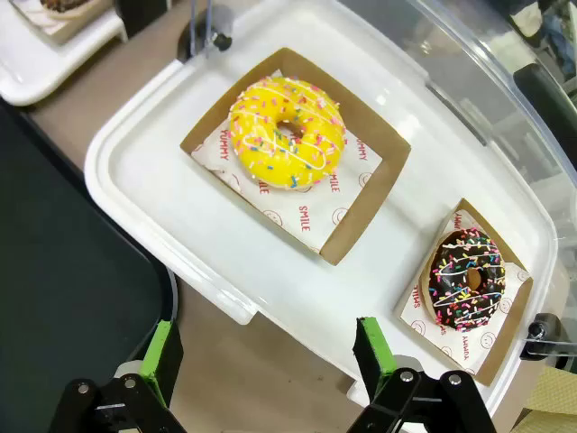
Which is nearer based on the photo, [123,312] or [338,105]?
[123,312]

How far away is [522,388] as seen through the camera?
0.298 metres

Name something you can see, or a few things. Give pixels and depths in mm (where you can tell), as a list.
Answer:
- white tray (154, 180): 233 mm
- yellow donut (286, 133)

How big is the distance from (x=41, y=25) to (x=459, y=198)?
475 mm

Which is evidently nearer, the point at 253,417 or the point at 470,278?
the point at 253,417

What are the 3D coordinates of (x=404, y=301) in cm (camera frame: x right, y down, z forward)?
(9.5, 6.5, 25.2)

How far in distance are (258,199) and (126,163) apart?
10.8cm

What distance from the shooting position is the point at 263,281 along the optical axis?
24.1 centimetres

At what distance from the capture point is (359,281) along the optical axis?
0.857 feet

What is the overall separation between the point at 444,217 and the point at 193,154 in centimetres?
23.7

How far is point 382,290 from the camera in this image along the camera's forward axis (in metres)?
0.265

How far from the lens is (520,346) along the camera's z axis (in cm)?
24.9

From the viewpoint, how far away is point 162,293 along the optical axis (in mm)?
227

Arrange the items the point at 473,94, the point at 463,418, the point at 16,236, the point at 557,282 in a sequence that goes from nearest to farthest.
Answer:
1. the point at 463,418
2. the point at 16,236
3. the point at 473,94
4. the point at 557,282

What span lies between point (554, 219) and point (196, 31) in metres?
0.434

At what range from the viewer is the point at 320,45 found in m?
0.297

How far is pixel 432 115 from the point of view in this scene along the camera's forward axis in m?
0.314

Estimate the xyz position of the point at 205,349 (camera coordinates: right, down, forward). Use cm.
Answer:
(-6.3, 9.6, 22.9)
